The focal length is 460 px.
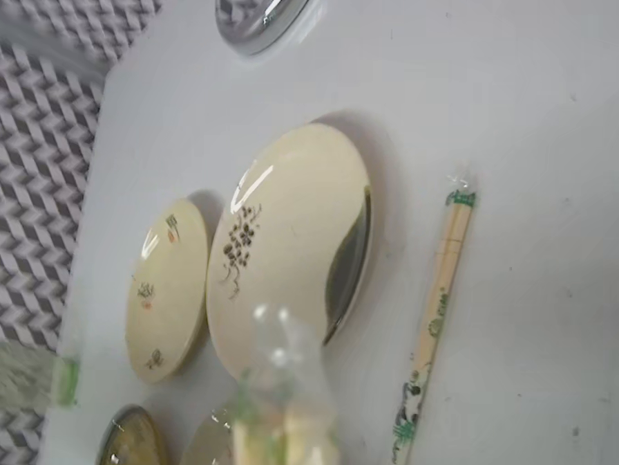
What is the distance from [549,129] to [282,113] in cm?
18.2

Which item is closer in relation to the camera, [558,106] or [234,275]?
[558,106]

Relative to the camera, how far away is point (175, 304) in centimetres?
36.3

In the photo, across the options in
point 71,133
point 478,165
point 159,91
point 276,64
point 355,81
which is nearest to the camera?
point 478,165

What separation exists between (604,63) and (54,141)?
2.520 feet

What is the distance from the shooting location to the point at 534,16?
223 millimetres

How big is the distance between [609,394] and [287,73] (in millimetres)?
271

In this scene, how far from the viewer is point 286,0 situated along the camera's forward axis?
14.32 inches

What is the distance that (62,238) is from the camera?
72.8 centimetres

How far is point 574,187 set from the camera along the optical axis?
185 mm

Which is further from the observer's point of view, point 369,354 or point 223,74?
point 223,74

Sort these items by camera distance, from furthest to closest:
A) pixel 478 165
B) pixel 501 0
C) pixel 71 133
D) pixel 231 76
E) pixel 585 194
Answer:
pixel 71 133 > pixel 231 76 > pixel 501 0 > pixel 478 165 > pixel 585 194

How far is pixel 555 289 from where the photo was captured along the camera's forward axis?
0.177 m

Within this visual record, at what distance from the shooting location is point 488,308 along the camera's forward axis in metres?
0.191

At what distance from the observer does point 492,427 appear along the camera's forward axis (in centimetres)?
17.3

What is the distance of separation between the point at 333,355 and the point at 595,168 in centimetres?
13.0

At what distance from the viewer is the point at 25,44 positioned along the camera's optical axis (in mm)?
720

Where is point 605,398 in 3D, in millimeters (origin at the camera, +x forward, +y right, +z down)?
(154, 95, 51)

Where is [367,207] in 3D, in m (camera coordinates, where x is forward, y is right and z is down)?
(0.241, 0.028, -0.009)

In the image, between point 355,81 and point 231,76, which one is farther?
point 231,76

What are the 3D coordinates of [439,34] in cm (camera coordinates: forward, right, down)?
(25.8, 6.3, -8.9)

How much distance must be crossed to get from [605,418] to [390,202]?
12.7cm

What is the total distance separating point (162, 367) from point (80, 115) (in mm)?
588
